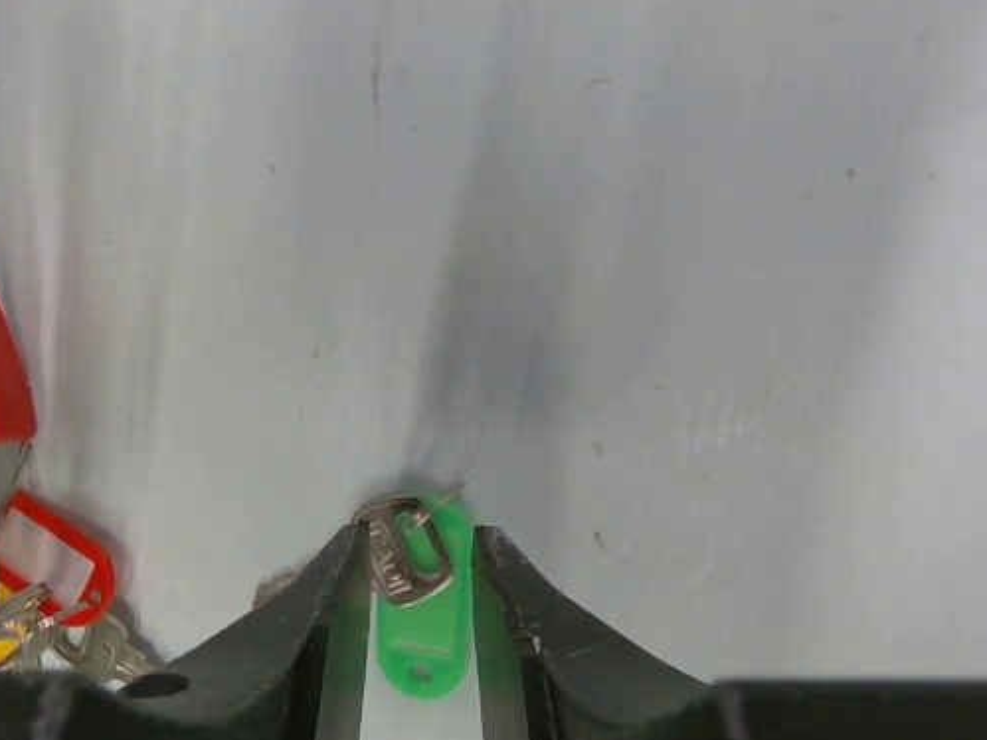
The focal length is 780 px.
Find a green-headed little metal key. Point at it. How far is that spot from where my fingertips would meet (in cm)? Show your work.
Where the fingertips would meet: at (420, 545), depth: about 14.9 cm
Green-headed little metal key: at (420, 543), depth: about 18.1 cm
Forward = object depth - fingertip depth = 18.1 - 14.9 = 3.2 cm
Right of the fingertips: about 0.0 cm
Down from the fingertips: about 0.3 cm
Distance = sqrt(forward^2 + right^2 + down^2) = sqrt(3.2^2 + 0.0^2 + 0.3^2) = 3.2 cm
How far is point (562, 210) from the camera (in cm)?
16.5
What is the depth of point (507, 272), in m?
0.170
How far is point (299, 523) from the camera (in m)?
0.189
